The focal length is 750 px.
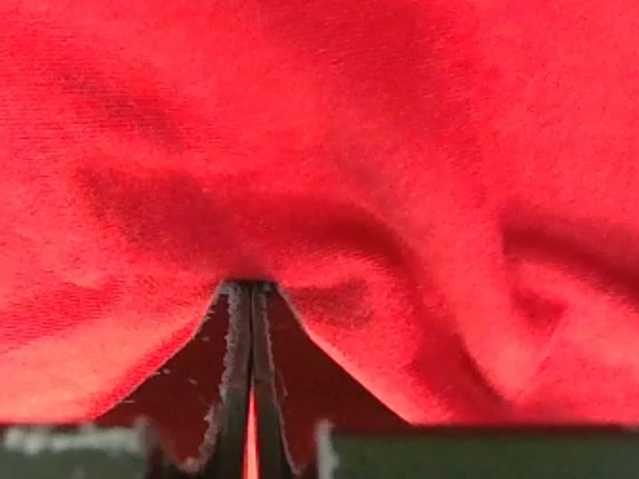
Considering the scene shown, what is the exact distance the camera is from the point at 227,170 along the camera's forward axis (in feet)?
0.47

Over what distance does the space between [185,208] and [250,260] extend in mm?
17

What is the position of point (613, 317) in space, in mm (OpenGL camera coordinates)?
(61, -16, -163)

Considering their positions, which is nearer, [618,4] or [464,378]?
[618,4]

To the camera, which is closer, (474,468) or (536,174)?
(474,468)

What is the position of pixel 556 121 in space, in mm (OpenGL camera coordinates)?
(44, 22, -141)

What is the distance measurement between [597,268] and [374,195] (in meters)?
0.05

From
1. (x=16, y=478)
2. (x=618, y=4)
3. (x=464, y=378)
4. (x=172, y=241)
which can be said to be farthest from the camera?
(x=464, y=378)

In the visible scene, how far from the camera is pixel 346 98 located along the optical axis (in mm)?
134

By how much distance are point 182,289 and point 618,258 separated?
3.54 inches

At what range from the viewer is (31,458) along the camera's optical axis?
33 millimetres

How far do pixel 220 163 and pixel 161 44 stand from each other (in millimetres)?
25

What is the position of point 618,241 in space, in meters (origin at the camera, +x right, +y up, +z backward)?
(0.061, 0.000, -0.158)

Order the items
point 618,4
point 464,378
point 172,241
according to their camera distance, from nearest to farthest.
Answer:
point 618,4, point 172,241, point 464,378

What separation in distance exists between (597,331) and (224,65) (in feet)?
0.32

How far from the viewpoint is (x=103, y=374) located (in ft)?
0.54

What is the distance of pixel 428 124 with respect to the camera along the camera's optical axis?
0.14 m

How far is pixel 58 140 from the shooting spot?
13.3 cm

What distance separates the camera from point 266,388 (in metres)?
0.09

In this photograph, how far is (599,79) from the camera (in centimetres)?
13.6

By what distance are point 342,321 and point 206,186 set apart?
4.0cm

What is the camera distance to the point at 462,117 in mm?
139
